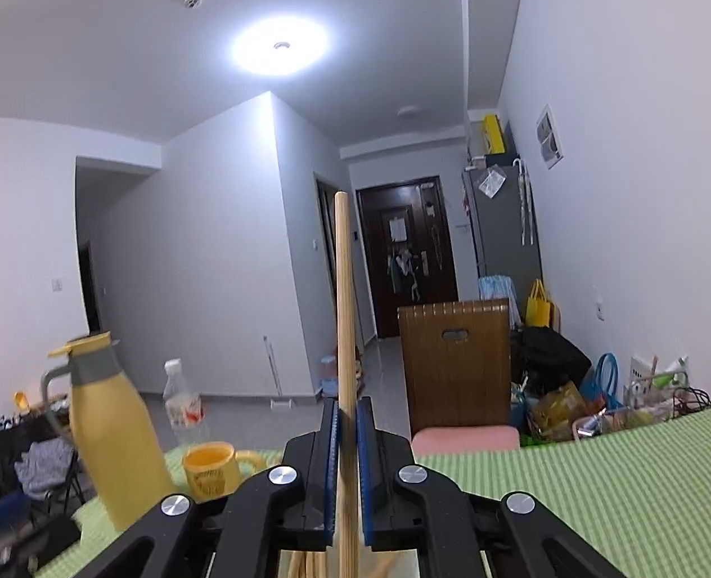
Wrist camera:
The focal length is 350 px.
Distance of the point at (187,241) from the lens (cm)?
About 297.2 cm.
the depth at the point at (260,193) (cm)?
About 273.1 cm.
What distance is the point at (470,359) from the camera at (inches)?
About 44.3 in.
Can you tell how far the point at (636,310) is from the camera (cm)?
About 107.3 cm.
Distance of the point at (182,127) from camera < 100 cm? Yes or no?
No.
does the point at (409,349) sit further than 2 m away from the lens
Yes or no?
No.
